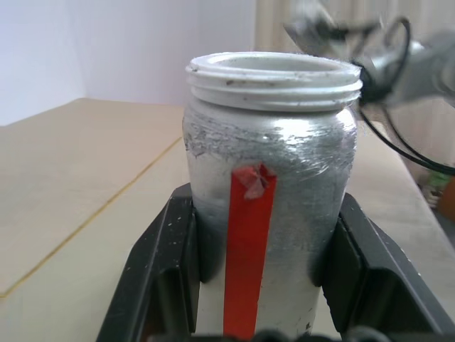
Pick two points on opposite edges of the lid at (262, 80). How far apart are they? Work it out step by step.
Physical size ≈ 3.8 cm
Edges: (188, 76), (361, 86)
Size in the image = √((361 − 188)² + (86 − 76)²) = 173 px
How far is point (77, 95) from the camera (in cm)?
79.9
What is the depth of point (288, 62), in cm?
8.1
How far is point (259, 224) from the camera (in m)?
0.062
